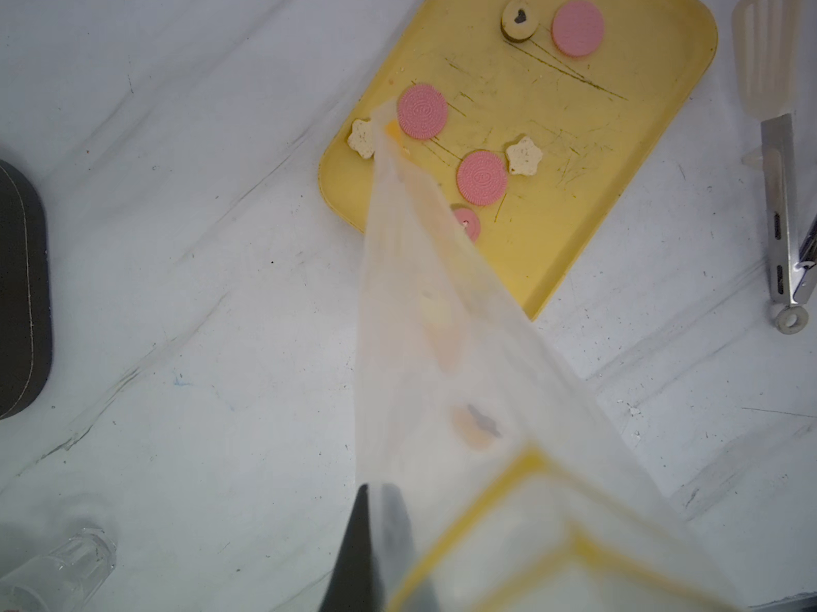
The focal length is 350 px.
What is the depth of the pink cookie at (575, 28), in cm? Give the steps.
Actual size: about 4.4 cm
Opposite edges: (551, 28), (604, 28)
Size in the image = 604 - 551 = 53 px
Distance from the camera = focal length * actual size / size in the image = 350 * 4.4 / 53 = 29.1 cm
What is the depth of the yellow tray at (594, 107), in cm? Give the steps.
Actual size: about 22.3 cm
Opposite edges: (404, 32), (629, 181)
Size in the image = sqrt((629 - 404)^2 + (181 - 32)^2) = 270 px
Distance from the camera = focal length * actual size / size in the image = 350 * 22.3 / 270 = 28.9 cm
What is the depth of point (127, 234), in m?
0.30
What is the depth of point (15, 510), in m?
0.30
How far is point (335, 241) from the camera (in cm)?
29.8
